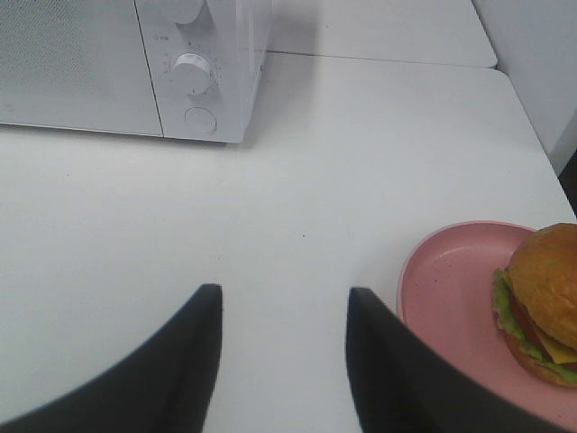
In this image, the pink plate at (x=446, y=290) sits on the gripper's right.
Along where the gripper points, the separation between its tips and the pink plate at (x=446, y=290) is 237 mm.
